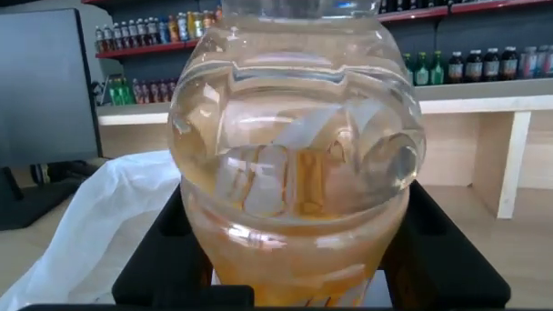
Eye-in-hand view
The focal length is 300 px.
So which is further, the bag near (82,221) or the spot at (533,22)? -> spot at (533,22)
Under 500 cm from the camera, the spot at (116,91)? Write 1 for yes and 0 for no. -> 1
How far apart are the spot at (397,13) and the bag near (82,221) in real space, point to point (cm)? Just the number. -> 192
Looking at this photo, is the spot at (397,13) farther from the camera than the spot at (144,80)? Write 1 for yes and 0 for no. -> 0
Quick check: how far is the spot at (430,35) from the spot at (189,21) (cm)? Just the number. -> 155
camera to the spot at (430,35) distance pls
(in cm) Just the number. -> 184
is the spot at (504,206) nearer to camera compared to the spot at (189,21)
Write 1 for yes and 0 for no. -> 1
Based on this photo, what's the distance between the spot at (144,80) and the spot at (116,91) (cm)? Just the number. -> 24
